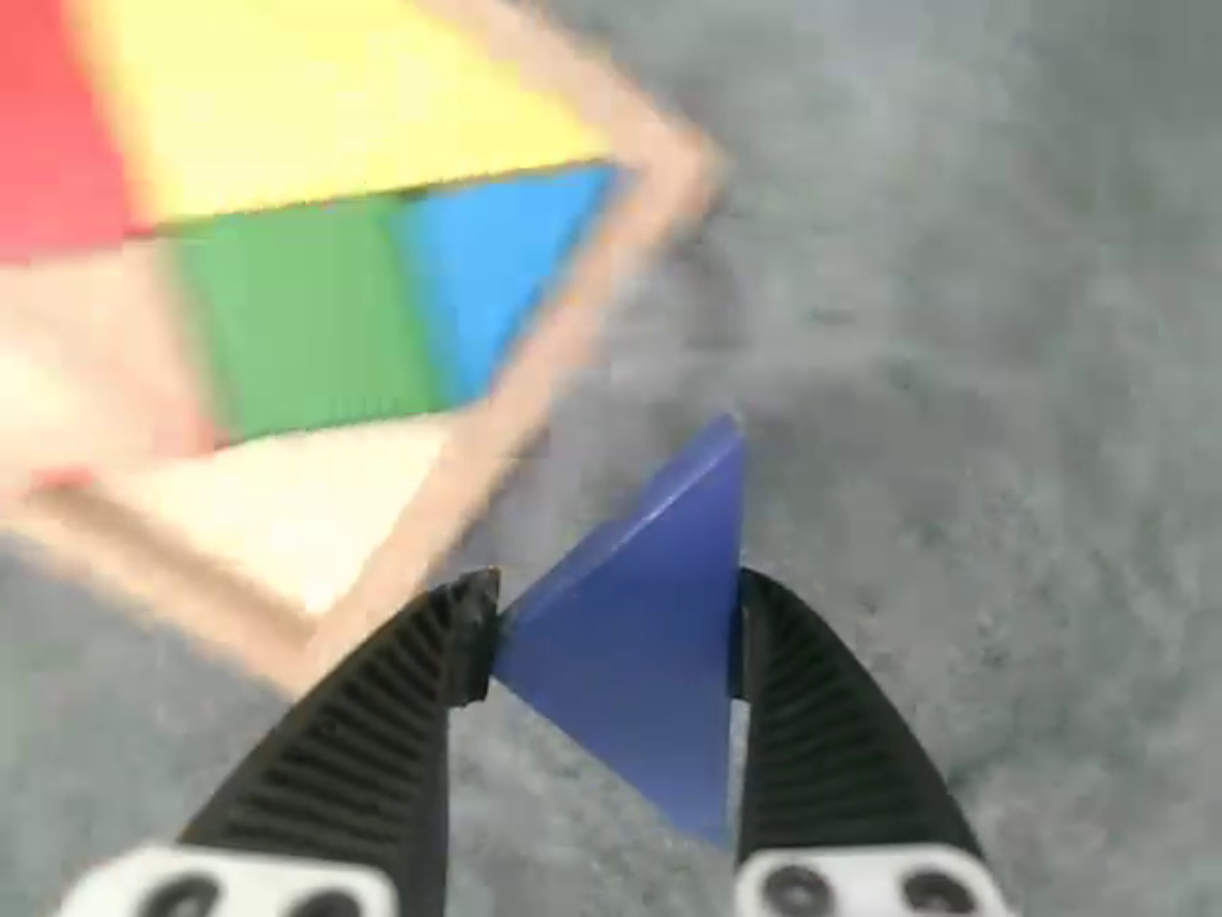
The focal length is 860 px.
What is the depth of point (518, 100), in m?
0.129
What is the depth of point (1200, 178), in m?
0.152
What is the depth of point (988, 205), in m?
0.150
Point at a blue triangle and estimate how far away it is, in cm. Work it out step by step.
Pixel: (485, 243)
Edge pixels: (403, 206), (545, 293)
Apparent size = sqrt((545 - 403)^2 + (293 - 206)^2) = 167 px
True size: about 2.5 cm
Depth = focal length * true size / apparent size = 860 * 2.5 / 167 = 12.9 cm
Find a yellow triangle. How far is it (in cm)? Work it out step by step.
Pixel: (243, 104)
Edge pixels: (107, 110), (569, 110)
Apparent size = 569 - 107 = 462 px
True size: about 6.6 cm
Depth = focal length * true size / apparent size = 860 * 6.6 / 462 = 12.3 cm
